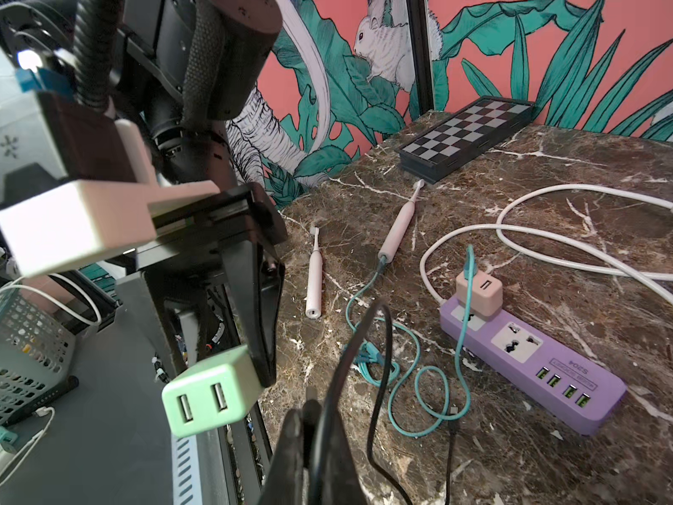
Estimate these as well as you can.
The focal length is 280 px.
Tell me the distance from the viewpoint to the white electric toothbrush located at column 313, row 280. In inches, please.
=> 18.9
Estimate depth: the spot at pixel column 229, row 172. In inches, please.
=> 7.7
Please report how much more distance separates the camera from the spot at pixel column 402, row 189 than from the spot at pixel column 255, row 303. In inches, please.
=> 18.6
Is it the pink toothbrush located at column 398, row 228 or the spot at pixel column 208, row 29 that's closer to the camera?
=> spot at pixel column 208, row 29
